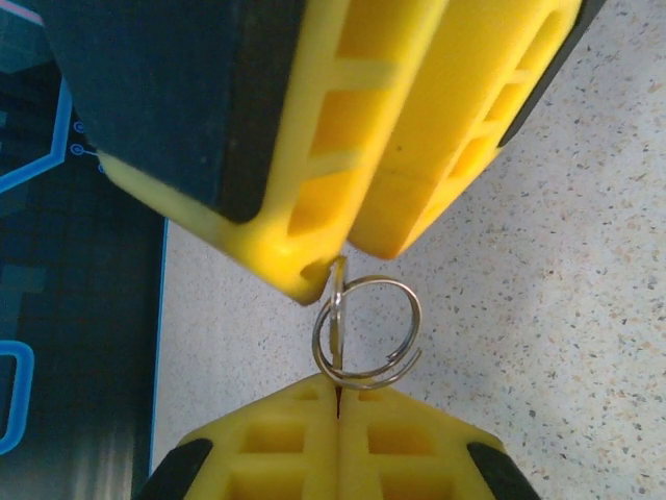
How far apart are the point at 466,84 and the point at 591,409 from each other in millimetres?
200

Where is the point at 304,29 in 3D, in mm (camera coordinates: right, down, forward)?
(-2, -17, 32)

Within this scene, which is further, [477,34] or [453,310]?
[453,310]

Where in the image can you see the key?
(340,278)

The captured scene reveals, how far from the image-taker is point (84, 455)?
53.2 cm

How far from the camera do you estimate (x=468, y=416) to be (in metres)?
0.24

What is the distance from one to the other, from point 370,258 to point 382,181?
23.4cm

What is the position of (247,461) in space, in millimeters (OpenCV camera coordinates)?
(-12, 31, 58)

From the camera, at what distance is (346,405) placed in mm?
74

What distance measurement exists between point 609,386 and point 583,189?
0.330ft

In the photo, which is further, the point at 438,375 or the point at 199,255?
the point at 199,255

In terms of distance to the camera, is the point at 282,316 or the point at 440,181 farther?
the point at 282,316

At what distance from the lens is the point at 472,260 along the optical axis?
254mm

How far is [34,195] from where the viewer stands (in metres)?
0.55

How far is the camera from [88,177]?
60.2 cm

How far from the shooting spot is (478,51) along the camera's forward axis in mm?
61

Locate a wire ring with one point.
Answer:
(415, 325)

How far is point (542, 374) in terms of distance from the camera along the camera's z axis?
0.21 meters
